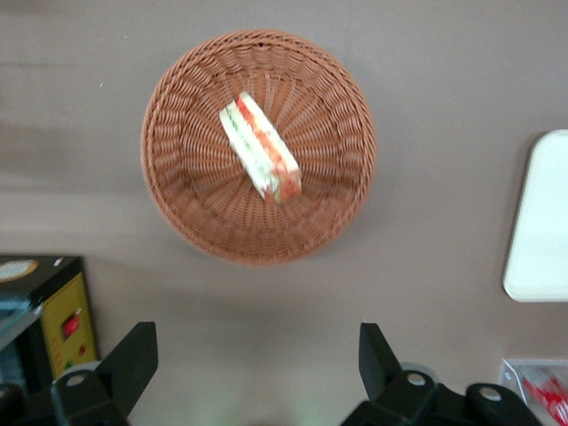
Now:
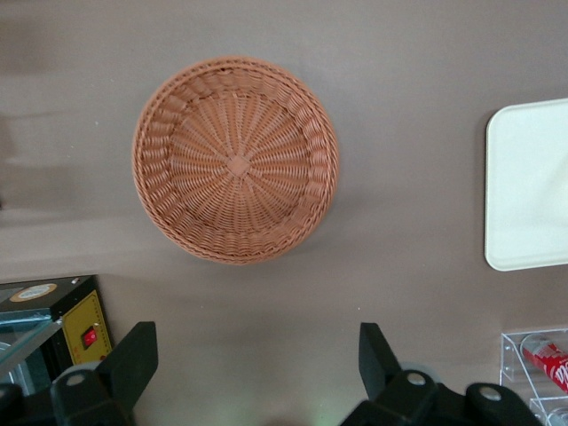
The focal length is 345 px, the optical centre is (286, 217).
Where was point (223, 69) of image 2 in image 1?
[260, 44]
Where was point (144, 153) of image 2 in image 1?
[156, 128]
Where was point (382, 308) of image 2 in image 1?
[389, 323]
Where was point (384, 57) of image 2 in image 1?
[439, 56]
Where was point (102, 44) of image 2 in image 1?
out of view
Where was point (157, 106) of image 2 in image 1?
[178, 77]
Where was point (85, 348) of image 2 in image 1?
[65, 338]
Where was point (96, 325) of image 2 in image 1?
[78, 312]
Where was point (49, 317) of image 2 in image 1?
[28, 303]
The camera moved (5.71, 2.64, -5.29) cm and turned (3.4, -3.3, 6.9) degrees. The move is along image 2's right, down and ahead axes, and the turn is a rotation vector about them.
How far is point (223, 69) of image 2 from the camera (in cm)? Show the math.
In image 1: (260, 44)
Lens distortion: small
Without the rotation = (260, 44) rotated by (-3.4, 3.3, -6.9) degrees = (262, 73)
Parallax in x = 262 - 223 = 39 px
Pixels from centre = 262 - 286 = -24 px
Depth = (focal length * move right - pixels from centre * move ahead) / parallax = (345 * 5.71 - (-24) * (-5.29)) / 39 = (1969.95 - 126.96) / 39 = 1842.99 / 39 = 47.3 cm
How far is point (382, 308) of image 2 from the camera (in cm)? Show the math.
In image 1: (389, 323)
Lens distortion: small
Without the rotation = (389, 323) rotated by (-3.4, 3.3, -6.9) degrees = (427, 333)
Parallax in x = 427 - 382 = 45 px
Pixels from centre = 427 - 286 = 141 px
Depth = (focal length * move right - pixels from centre * move ahead) / parallax = (345 * 5.71 - 141 * (-5.29)) / 45 = (1969.95 - (-745.89)) / 45 = 2715.84 / 45 = 60.4 cm
